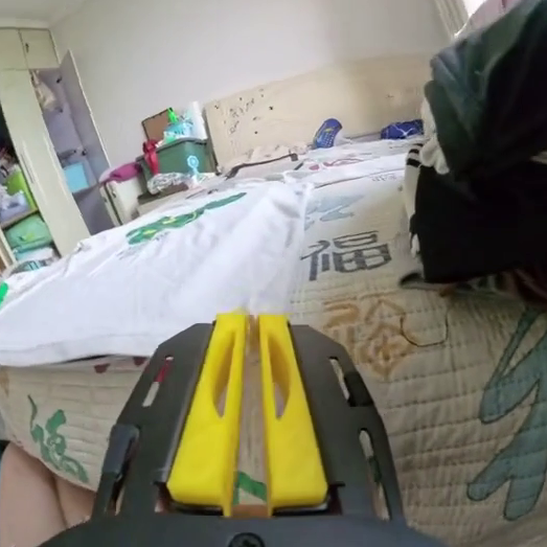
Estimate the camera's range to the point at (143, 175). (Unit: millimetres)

4422 millimetres

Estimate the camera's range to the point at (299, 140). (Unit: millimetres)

4156 millimetres

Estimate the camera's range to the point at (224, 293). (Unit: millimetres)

444 millimetres

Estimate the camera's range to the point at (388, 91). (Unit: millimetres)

3695 millimetres

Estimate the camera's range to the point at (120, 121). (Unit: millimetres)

4605 millimetres

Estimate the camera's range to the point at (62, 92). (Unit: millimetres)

4363 millimetres

